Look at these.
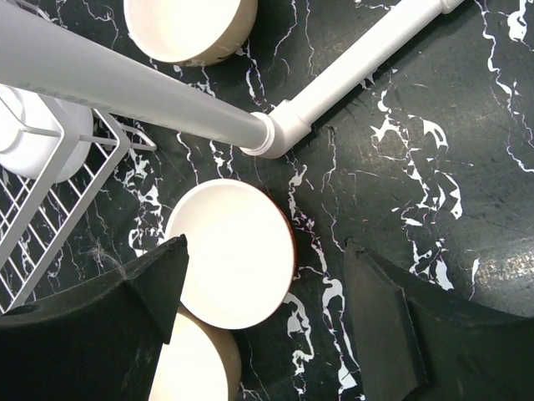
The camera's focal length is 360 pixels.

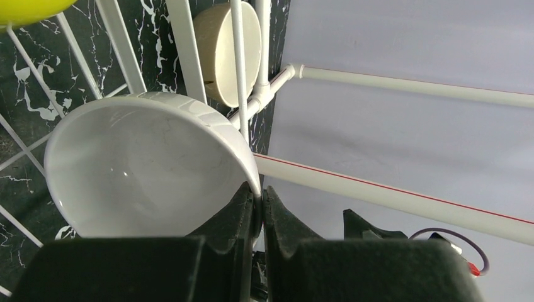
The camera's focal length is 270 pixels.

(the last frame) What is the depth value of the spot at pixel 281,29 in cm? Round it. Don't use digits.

fifty-nine centimetres

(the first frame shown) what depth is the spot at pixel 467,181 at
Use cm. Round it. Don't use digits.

twenty-six centimetres

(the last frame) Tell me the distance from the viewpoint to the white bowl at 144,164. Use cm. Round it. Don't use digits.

seventeen centimetres

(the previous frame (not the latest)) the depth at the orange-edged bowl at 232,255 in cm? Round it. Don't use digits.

thirty-two centimetres

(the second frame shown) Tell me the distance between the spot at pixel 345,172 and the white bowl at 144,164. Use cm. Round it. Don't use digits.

sixty-one centimetres

